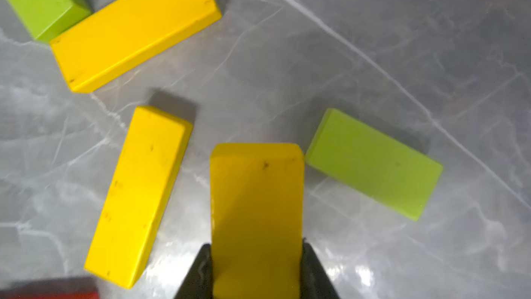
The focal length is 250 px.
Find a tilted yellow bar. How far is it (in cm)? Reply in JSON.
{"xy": [138, 195], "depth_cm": 13.7}
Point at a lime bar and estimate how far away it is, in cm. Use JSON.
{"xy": [374, 163], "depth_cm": 12.8}
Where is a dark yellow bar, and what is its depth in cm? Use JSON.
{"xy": [257, 199], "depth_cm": 7.6}
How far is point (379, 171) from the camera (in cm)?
12.8
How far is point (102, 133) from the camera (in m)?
0.153
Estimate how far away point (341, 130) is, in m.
0.129
